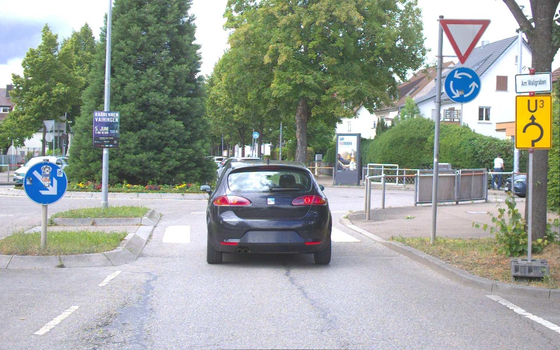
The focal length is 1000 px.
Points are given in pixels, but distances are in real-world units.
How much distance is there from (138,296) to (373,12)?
5067 centimetres

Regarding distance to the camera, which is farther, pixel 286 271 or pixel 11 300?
pixel 286 271

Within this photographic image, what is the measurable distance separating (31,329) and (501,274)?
19.5 feet

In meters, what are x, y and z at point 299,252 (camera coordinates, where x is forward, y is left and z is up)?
(12.93, -0.28, -1.04)

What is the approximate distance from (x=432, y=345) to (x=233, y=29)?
172ft

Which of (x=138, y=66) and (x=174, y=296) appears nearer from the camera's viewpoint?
(x=174, y=296)

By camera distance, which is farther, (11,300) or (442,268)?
(442,268)

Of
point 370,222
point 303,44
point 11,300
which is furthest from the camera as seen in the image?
point 303,44

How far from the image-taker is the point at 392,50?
62.4 meters

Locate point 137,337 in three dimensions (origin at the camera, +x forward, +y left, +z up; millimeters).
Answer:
(8383, 1183, -1381)

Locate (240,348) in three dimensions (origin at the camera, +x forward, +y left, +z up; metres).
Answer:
(8.01, 0.30, -1.41)

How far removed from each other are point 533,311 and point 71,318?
4528 millimetres

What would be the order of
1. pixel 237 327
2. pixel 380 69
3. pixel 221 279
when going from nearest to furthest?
1. pixel 237 327
2. pixel 221 279
3. pixel 380 69

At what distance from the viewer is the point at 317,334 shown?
855 cm

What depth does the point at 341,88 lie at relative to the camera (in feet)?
187

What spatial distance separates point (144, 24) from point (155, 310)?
93.1 ft

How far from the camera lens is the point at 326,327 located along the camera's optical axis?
8963 millimetres

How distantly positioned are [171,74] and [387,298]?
27562 millimetres

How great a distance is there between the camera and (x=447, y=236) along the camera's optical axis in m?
18.2

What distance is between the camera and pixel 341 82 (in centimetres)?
5747

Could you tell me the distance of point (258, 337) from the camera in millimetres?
8413

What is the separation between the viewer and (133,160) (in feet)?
118

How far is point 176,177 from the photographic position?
36713mm
